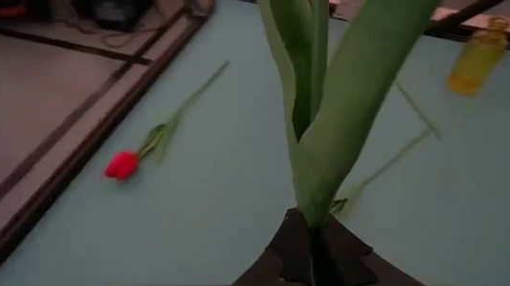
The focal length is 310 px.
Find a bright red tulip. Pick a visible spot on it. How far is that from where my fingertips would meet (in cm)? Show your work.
Where the fingertips would meet: pixel (314, 227), depth: about 11.0 cm
Bright red tulip: pixel (124, 165), depth: about 42.9 cm
Forward = object depth - fingertip depth = 42.9 - 11.0 = 31.9 cm
Right of the fingertips: about -23.6 cm
Down from the fingertips: about -3.1 cm
Straight-line distance = sqrt(forward^2 + right^2 + down^2) = sqrt(31.9^2 + (-23.6)^2 + (-3.1)^2) = 39.8 cm
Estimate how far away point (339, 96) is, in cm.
8.2
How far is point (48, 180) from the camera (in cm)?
42.1
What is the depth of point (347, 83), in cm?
8.0
